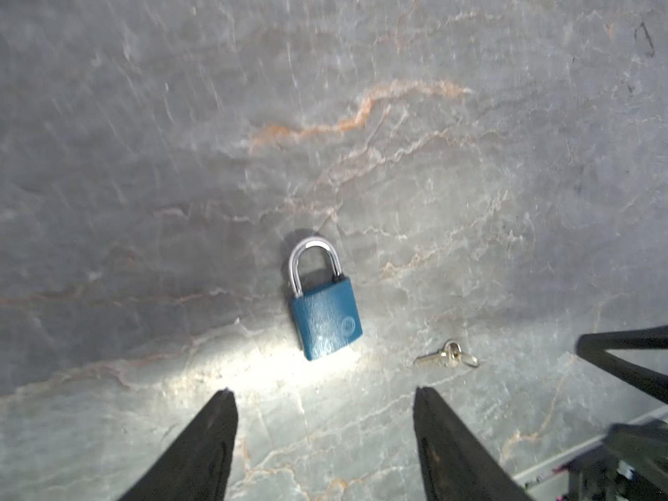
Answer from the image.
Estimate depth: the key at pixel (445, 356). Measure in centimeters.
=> 21.9cm
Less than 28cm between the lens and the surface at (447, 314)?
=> yes
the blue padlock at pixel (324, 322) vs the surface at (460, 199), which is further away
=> the surface at (460, 199)
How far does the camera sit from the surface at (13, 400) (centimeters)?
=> 11.3cm
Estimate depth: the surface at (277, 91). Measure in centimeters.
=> 15.6cm
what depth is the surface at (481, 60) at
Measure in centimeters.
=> 22.4cm
